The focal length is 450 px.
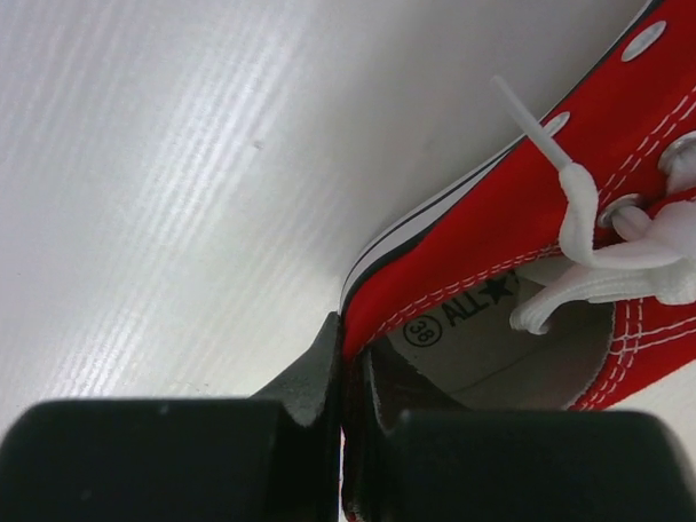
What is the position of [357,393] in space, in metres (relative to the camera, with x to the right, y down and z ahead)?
(0.002, 0.024, 0.082)

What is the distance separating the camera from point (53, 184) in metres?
0.14

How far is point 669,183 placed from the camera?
4.22 inches

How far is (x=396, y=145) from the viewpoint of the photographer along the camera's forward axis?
140 millimetres

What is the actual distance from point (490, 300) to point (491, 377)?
0.083 ft

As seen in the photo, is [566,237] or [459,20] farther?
[459,20]

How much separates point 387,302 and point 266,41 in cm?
8.0

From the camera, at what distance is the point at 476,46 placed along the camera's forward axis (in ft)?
0.42

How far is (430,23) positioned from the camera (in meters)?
0.12

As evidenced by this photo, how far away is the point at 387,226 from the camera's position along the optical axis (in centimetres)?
15.3

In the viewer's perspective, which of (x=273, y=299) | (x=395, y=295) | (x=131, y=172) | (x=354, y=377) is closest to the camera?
(x=354, y=377)

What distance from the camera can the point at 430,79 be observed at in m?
0.13

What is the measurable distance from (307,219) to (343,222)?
0.040ft

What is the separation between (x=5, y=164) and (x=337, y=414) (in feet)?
0.46

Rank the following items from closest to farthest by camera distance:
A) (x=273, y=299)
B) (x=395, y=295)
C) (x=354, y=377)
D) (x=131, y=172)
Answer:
(x=354, y=377) < (x=395, y=295) < (x=131, y=172) < (x=273, y=299)

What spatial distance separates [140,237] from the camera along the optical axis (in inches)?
6.05

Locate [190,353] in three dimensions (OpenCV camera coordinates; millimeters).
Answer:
(-62, 36, 177)

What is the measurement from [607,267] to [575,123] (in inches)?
1.49

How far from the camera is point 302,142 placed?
5.48 inches

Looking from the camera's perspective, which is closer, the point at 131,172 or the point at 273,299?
the point at 131,172

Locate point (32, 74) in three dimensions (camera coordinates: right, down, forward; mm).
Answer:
(-90, -53, 129)

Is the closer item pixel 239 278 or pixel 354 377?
pixel 354 377
